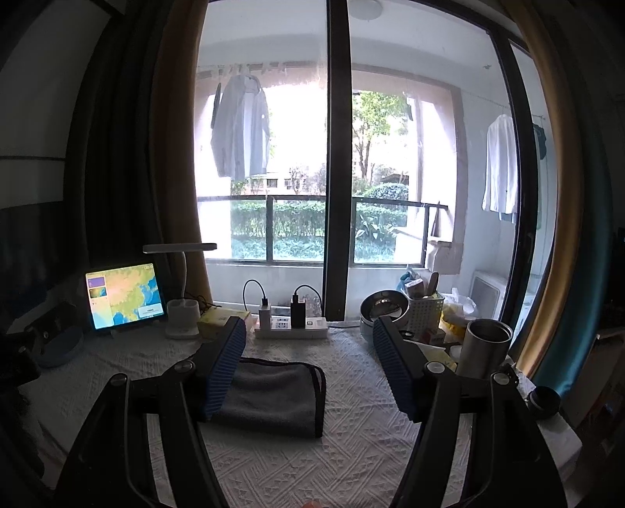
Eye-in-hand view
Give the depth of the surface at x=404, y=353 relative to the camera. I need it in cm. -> 8.4 centimetres.
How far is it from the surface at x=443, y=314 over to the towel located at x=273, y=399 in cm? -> 45.1 centimetres.
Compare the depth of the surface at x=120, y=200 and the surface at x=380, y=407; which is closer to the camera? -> The surface at x=380, y=407.
